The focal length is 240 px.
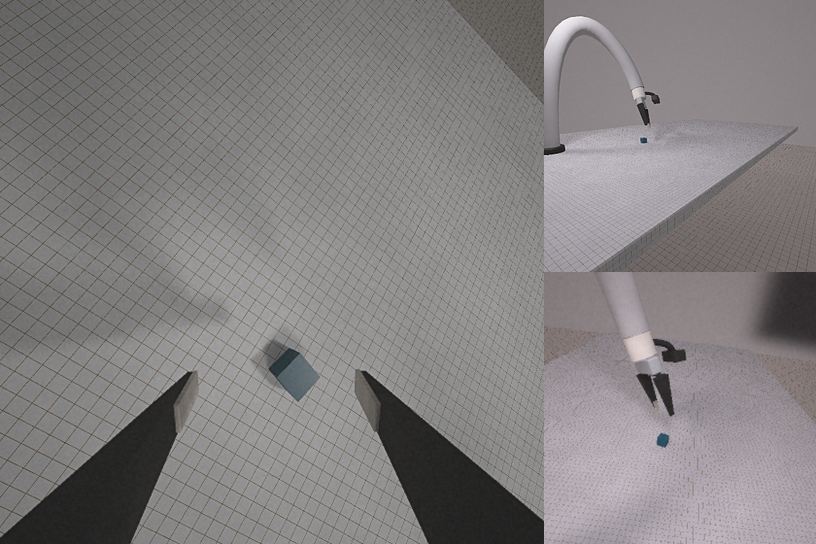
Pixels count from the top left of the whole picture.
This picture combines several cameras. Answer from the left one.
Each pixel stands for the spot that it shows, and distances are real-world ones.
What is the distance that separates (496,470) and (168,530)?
10.57 inches

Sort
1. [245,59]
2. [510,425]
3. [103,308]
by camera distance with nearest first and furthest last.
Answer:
1. [103,308]
2. [245,59]
3. [510,425]

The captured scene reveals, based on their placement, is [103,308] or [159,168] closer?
[103,308]

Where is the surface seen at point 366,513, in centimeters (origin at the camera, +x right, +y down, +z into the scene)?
(6.9, 17.6, 17.6)

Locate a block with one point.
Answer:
(295,373)

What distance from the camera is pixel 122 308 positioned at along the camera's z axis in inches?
5.93

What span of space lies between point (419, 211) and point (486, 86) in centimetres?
20.4

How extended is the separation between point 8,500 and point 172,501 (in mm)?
82

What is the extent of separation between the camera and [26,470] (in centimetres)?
12.8

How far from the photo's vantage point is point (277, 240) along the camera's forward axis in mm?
185

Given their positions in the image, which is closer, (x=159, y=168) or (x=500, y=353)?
(x=159, y=168)

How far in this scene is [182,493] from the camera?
0.146 metres

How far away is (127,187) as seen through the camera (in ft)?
0.528

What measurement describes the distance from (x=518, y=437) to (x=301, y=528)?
22.0cm

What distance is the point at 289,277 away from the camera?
0.184 meters

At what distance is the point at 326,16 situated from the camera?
22.9cm

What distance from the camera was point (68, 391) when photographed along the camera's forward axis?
138 mm

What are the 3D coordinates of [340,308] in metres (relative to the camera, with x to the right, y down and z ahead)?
(0.055, 0.030, 0.192)
